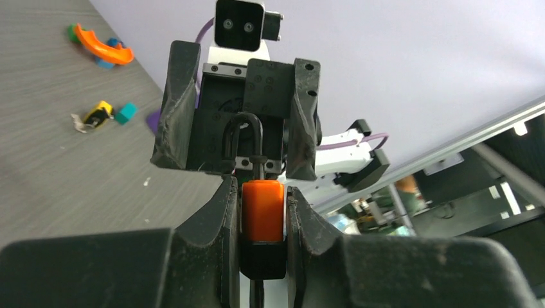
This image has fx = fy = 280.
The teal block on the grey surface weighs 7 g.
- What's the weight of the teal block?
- The teal block weighs 7 g.
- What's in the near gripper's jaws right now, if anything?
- It's holding an orange and black object between its fingers.
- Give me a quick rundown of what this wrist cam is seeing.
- A black gripper is in the foreground with an orange and black object at its jaws, and another black gripper-like mechanism on a white arm faces it. Behind them is a grey wood-look surface with a few small colourful items, including an orange curved piece and a teal block, next to a large pale surface. A cluttered room with bright lights shows on the right.
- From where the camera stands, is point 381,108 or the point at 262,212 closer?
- The point at 262,212
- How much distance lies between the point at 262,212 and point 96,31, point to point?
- Approx. 31.0 inches
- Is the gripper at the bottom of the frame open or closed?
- Closed around an object.
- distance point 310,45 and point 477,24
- Approx. 16.2 inches
